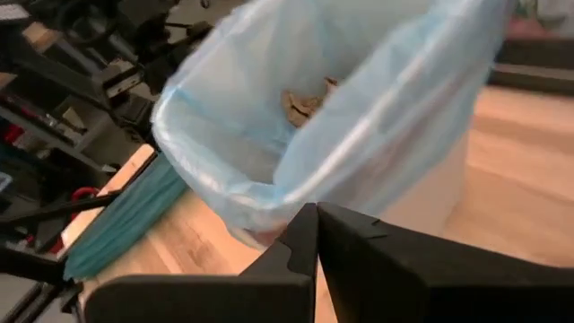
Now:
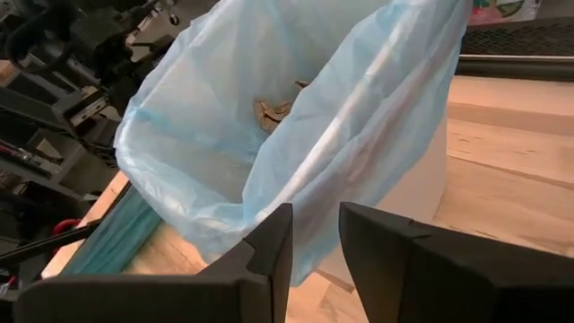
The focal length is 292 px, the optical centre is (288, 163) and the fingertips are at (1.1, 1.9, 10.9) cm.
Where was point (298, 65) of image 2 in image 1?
[328, 62]
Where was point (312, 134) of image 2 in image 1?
[342, 129]
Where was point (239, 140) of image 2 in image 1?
[265, 128]
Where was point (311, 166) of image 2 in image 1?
[340, 160]
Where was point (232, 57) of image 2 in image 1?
[268, 49]
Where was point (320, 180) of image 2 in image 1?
[347, 173]
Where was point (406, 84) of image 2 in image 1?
[435, 92]
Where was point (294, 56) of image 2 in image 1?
[325, 53]
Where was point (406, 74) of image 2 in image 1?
[436, 83]
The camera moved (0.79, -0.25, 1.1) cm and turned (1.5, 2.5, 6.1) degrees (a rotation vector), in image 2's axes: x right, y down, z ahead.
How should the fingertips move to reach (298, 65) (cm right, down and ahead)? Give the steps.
In image 1: (328, 62)
Lens distortion: small
Without the rotation = (328, 62) rotated by (-1.5, -2.5, -6.1) degrees = (304, 68)
Parallax in x = 304 − 298 = 6 px, too small to triangulate
Depth ≈ 29.7 cm
Right of the camera = (x − centre x) × depth ÷ focal length = (298 − 288) × 29.7 ÷ 292 = 1.0 cm
Down from the camera = (y − centre y) × depth ÷ focal length = (65 − 163) × 29.7 ÷ 292 = -10.0 cm
Offset = (right, down, depth) − fingertips = (1.0, -10.0, 29.7) − (1.1, 1.9, 10.9) = (-0.1, -11.9, 18.8) cm
Between the fingers? no
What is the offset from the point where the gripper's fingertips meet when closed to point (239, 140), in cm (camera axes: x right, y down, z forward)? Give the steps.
In image 1: (265, 128)
Lens distortion: small
Without the rotation = (265, 128) rotated by (-1.5, -2.5, -6.1) degrees = (249, 139)
Parallax in x = 249 − 239 = 10 px
Pixels from centre = 249 − 288 = -39 px
Depth = (focal length × move right − pixels from centre × move ahead) ÷ parallax = (292 × 0.79 − (-39) × 1.1) ÷ 10 = (230.68 − (-42.9)) ÷ 10 = 273.58 ÷ 10 = 27.4 cm
Right of the camera = (x − centre x) × depth ÷ focal length = (239 − 288) × 27.4 ÷ 292 = -4.6 cm
Down from the camera = (y − centre y) × depth ÷ focal length = (140 − 163) × 27.4 ÷ 292 = -2.2 cm
Offset = (right, down, depth) − fingertips = (-4.6, -2.2, 27.4) − (1.1, 1.9, 10.9) = (-5.7, -4.1, 16.5) cm
Between the fingers? no
